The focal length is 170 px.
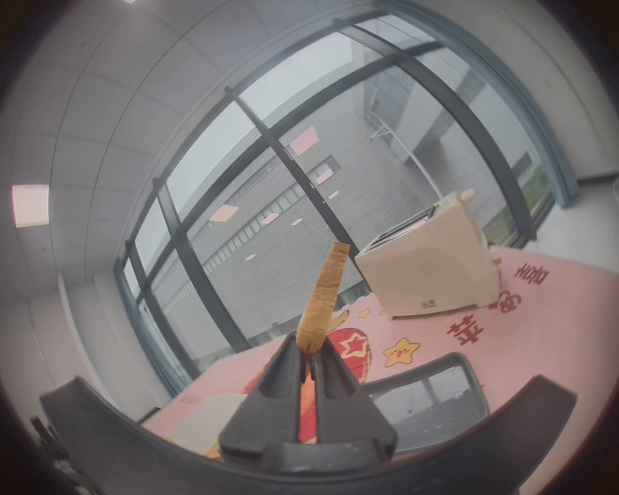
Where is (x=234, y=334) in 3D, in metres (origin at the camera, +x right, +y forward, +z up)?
(-0.794, 1.575, -0.932)

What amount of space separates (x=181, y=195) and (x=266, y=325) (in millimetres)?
1781

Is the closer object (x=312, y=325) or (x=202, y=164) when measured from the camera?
(x=312, y=325)

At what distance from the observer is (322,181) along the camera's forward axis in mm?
1225

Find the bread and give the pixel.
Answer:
[323,296]

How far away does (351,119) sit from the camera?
1099 mm

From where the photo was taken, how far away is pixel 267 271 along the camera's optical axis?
1.46 meters

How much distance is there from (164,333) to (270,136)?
10.123 feet

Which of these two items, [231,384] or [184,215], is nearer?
[231,384]

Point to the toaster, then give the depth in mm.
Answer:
[429,265], 219 mm

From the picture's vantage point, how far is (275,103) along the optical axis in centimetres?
120.5

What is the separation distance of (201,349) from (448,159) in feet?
11.16

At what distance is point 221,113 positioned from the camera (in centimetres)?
138.8

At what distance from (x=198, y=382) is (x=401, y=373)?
0.88m

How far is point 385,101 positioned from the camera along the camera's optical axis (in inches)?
39.14

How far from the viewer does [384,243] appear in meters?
0.28

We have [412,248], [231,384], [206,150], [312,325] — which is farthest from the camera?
[206,150]

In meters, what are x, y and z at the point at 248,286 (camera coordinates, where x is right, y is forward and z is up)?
(-0.581, 1.532, -0.371)

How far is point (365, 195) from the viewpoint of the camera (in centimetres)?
116.1
